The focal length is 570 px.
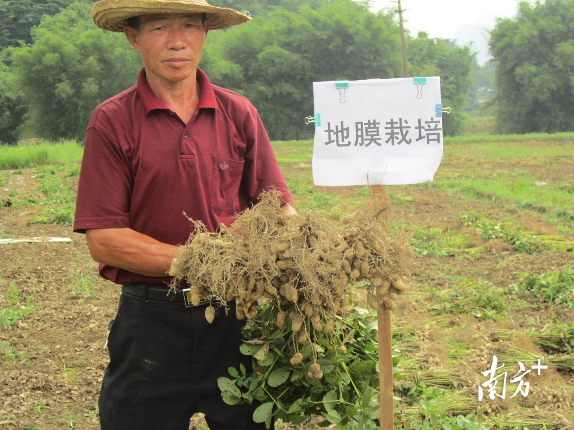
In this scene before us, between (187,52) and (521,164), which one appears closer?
(187,52)

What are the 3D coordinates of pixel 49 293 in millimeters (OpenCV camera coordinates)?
(-2044, 673, 4914)

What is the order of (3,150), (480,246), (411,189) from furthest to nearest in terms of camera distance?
1. (3,150)
2. (411,189)
3. (480,246)

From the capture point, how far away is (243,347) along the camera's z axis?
5.69 feet

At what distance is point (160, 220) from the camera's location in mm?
1768

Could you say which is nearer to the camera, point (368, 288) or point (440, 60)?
point (368, 288)

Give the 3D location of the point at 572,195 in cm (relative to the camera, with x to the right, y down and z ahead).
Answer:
(440, -29, 880)

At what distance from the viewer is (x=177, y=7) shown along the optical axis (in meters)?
1.71

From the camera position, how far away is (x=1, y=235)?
7121 millimetres

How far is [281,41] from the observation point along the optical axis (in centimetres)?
3931

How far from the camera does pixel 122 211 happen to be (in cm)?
172

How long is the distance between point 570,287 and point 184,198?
3675mm

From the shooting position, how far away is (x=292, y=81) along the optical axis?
3831 cm

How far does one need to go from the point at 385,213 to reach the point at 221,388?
0.73 m

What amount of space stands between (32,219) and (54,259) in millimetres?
2404

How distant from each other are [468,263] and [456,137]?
23.6 m

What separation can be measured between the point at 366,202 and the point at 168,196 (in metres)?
0.61

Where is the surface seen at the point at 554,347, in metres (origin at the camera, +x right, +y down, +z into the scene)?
(1.67, 0.83, 3.57)

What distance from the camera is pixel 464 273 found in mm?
5332

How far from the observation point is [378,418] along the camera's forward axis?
2047 millimetres

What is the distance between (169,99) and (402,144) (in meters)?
0.78

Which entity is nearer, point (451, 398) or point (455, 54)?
point (451, 398)

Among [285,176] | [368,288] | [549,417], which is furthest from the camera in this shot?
[285,176]
